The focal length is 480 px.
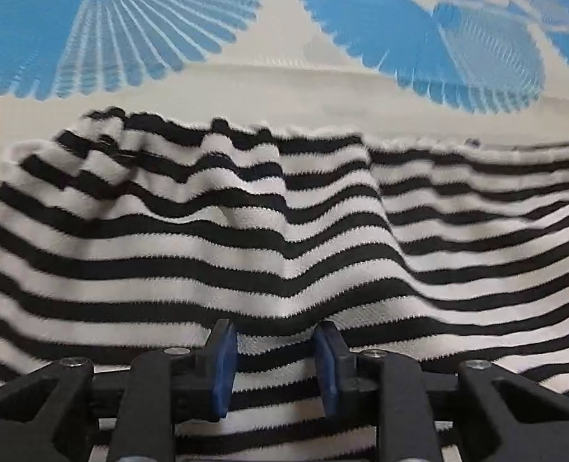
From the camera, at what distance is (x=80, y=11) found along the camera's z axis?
11.65 inches

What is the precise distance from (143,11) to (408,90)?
206 millimetres

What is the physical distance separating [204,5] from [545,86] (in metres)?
0.329

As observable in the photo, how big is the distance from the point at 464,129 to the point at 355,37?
0.113 meters

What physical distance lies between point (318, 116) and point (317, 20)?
4.31 inches

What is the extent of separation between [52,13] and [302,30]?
7.49 inches

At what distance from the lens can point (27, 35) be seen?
10.68 inches

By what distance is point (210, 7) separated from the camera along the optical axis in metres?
0.332

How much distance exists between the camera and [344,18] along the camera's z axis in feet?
1.195

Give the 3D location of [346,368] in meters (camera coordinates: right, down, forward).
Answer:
(0.014, 0.032, 0.107)

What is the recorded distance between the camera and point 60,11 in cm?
29.0

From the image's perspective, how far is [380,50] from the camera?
355mm

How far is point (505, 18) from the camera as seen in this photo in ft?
1.490

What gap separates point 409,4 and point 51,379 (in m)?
0.436

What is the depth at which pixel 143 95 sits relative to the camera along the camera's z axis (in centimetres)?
27.4

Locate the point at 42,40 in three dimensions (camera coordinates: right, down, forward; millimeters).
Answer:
(-165, -128, 274)

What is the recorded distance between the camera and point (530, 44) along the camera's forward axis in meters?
0.442

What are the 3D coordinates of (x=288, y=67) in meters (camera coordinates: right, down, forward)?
(0.003, -0.113, 0.317)

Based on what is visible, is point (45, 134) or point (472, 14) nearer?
point (45, 134)

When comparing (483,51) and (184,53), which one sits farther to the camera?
(483,51)
